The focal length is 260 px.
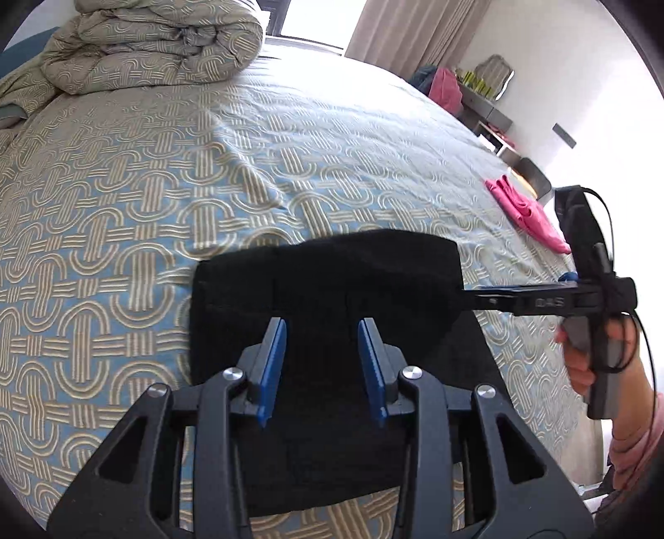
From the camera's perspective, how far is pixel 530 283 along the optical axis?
0.37 meters

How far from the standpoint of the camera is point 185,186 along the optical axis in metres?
0.26

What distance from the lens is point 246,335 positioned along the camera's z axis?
0.18m

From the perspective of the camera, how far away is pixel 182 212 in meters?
0.24

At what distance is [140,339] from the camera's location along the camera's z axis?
161mm

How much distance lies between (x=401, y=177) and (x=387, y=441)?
38.1 centimetres

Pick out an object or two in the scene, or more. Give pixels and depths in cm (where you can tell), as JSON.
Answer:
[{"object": "pink garment", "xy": [527, 212], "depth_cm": 44.1}, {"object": "black pants", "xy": [324, 290], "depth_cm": 22.7}, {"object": "rolled duvet", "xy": [154, 46]}, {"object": "bed", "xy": [125, 232], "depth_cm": 20.4}]

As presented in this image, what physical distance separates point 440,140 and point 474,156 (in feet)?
0.46

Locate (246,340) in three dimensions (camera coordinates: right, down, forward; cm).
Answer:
(-5.8, 6.0, 18.3)

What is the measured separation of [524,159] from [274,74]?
1.94 m

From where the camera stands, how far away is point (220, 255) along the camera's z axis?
22.2cm

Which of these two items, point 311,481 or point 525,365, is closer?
point 311,481

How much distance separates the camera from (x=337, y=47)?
1714mm

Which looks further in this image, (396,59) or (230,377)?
(396,59)

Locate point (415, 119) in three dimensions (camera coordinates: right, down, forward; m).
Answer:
(0.274, -0.421, 0.631)

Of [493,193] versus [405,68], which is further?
[405,68]

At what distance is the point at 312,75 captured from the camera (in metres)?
0.62

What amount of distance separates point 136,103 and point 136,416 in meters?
0.54
